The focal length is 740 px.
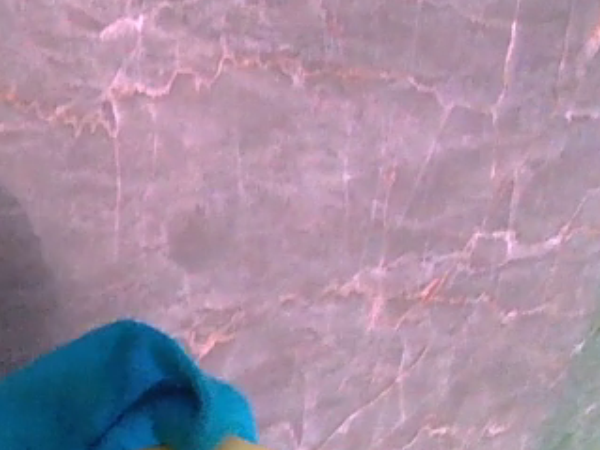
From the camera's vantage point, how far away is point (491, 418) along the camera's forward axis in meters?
0.24

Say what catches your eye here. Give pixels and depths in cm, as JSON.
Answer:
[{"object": "teal cloth", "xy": [91, 411], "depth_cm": 10.3}]

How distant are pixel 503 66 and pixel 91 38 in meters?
0.10

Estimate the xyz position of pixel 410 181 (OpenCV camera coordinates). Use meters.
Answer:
(0.024, -0.010, 0.169)

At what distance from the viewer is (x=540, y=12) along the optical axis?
179 mm

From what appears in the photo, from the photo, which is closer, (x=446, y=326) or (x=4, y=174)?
(x=4, y=174)

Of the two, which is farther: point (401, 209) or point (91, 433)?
point (401, 209)

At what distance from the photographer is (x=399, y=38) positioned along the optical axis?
15.1cm

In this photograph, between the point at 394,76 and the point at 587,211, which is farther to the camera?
the point at 587,211

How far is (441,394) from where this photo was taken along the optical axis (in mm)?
211

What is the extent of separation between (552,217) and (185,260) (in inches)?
4.85

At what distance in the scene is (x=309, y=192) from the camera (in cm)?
14.9

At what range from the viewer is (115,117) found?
0.372 ft

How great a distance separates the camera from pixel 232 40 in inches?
4.86

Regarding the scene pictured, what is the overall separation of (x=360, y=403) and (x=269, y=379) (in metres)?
0.04

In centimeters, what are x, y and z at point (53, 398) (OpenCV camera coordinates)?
(-3.6, 2.5, 10.4)

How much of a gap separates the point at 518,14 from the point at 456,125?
0.094 ft

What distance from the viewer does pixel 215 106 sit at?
0.13 metres
